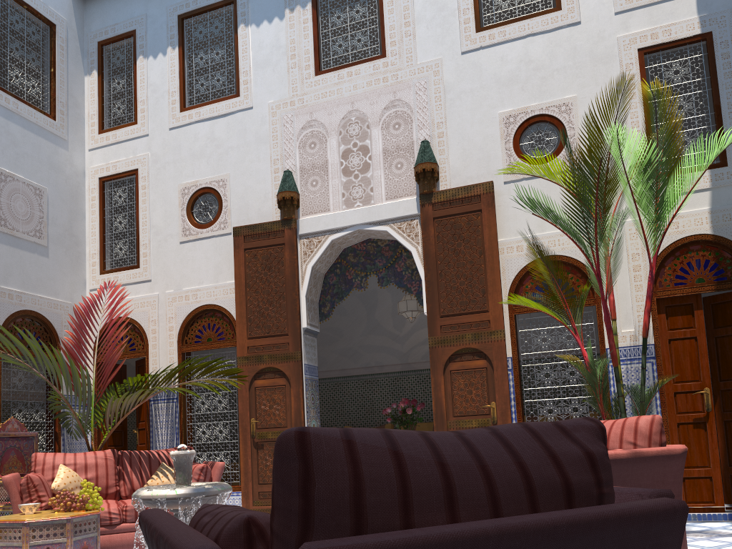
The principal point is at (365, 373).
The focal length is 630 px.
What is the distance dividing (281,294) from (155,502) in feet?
9.78

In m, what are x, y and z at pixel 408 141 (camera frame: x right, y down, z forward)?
(0.34, -1.86, 5.03)

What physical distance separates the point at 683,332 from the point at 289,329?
2946 millimetres

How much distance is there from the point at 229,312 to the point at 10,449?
2.06 metres

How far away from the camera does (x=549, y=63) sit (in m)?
4.70

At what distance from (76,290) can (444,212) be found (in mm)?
3568

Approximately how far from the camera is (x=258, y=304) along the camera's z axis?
5289 mm

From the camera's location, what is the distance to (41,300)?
218 inches

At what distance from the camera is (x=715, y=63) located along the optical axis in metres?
4.30

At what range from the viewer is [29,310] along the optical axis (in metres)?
5.43

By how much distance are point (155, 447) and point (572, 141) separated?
428 cm

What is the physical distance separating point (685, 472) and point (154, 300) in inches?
180

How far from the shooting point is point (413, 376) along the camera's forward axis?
23.8ft

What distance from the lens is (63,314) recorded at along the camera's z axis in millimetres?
5771

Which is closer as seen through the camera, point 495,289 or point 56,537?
point 56,537

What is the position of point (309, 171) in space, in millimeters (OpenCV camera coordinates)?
(-477, -1718, 5318)

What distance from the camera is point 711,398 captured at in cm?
417

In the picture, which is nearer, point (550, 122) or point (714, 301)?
point (714, 301)

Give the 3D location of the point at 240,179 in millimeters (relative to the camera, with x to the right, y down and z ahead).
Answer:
(-1114, -1720, 5561)

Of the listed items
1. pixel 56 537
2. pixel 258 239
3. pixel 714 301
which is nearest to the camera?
pixel 56 537

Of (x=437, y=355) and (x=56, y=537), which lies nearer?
(x=56, y=537)

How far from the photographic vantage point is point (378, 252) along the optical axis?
533 centimetres

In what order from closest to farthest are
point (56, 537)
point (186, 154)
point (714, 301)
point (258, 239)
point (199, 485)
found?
point (199, 485), point (56, 537), point (714, 301), point (258, 239), point (186, 154)
